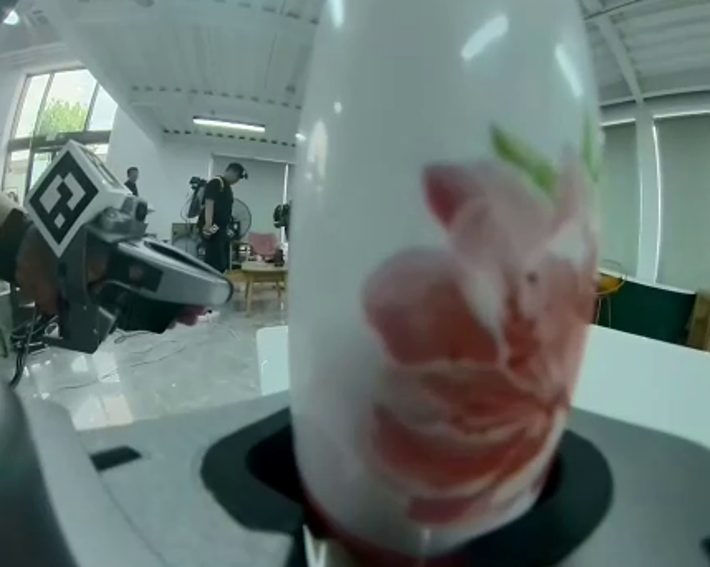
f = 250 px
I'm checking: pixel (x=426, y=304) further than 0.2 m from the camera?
no

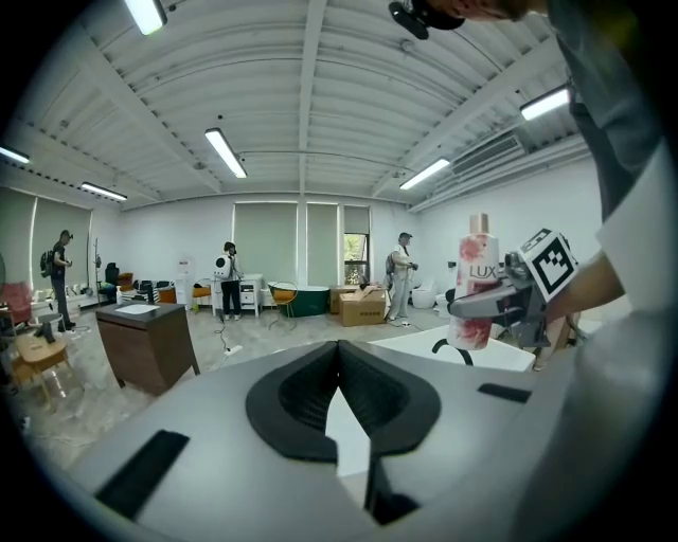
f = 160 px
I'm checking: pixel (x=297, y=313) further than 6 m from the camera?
no

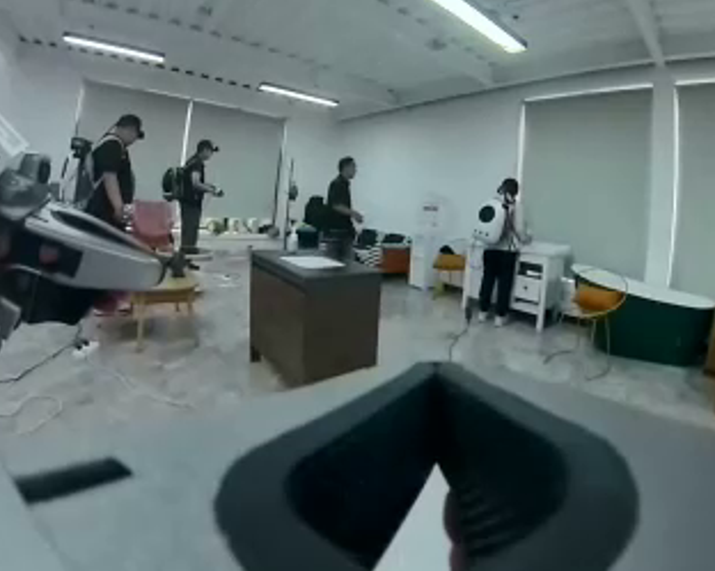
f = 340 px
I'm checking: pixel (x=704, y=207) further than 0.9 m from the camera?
yes

